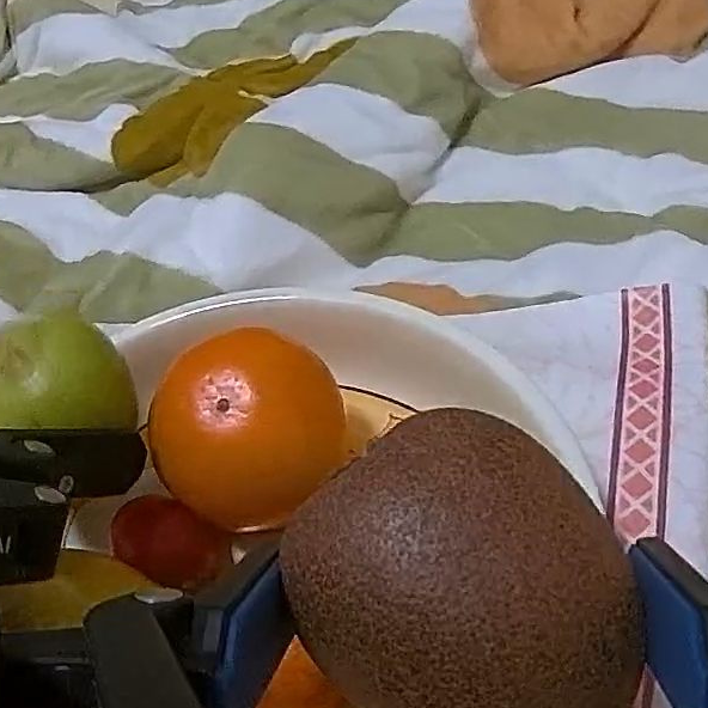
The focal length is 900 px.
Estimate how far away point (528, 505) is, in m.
0.126
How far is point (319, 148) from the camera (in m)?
0.617
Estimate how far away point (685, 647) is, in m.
0.108
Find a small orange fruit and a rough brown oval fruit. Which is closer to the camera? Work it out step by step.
Small orange fruit: pixel (249, 413), depth ≈ 23.6 cm
Rough brown oval fruit: pixel (461, 591), depth ≈ 11.8 cm
Depths: 11.8 < 23.6
Closer: rough brown oval fruit
